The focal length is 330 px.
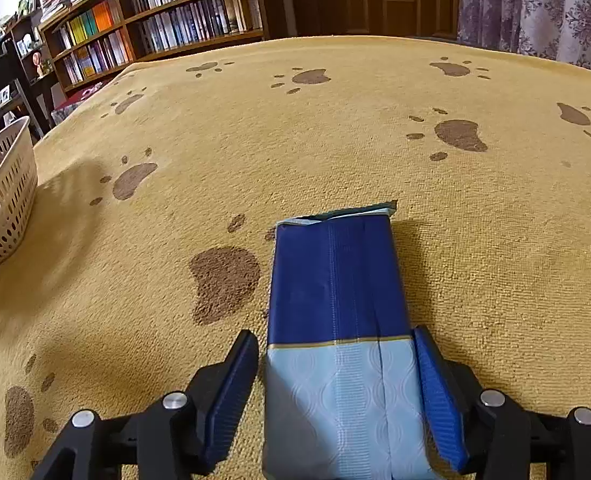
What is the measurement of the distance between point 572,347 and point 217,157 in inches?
9.45

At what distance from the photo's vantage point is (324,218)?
0.148 metres

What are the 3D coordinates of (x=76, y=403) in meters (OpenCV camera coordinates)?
(-0.111, 0.078, 0.123)

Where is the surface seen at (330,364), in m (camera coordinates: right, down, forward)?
(0.011, 0.041, 0.103)

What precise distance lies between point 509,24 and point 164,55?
1.586 meters

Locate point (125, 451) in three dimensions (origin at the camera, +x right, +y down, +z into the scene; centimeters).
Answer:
(-4.7, 5.5, 6.6)

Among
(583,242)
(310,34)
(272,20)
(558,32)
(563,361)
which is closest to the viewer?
(563,361)

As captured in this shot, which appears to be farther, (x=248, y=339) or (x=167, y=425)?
(x=248, y=339)

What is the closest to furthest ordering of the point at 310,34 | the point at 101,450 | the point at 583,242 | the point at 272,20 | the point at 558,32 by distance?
the point at 101,450 → the point at 583,242 → the point at 558,32 → the point at 272,20 → the point at 310,34

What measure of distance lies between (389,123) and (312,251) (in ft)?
0.455

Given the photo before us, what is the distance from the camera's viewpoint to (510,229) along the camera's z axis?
0.142m

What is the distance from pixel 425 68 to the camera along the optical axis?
288 mm

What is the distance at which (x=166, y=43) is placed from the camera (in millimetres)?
1452

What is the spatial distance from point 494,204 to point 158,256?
187 millimetres

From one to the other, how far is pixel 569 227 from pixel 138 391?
9.11 inches

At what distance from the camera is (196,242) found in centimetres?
17.6

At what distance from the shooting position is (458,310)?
4.81 inches

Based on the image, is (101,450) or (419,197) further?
(419,197)

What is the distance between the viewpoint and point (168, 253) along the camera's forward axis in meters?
0.176

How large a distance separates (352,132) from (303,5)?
1524 millimetres

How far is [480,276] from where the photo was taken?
0.130 m

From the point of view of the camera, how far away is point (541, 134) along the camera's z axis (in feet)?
0.627

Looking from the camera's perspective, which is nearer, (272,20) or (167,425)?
(167,425)
